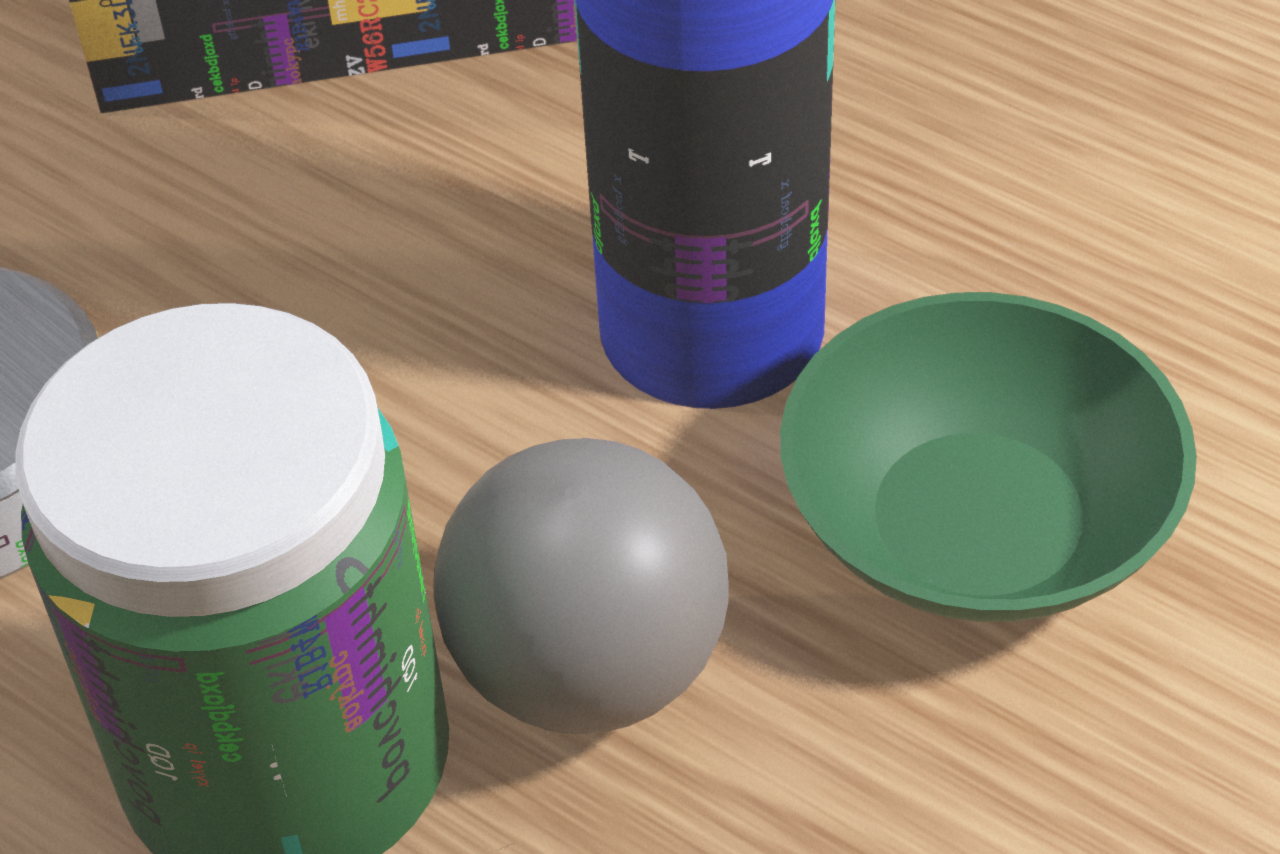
> Give your best guess for how wide the ball is.
Roughly 6.5 cm.
> Can you tell whether the bowl is broader than 6 cm? Return a boolean.
True
> Given the bowl and the ball, return the one farther from the camera.
The bowl.
> Looking at this photo, what's the depth of the jar?
Roughly 45.0 cm.
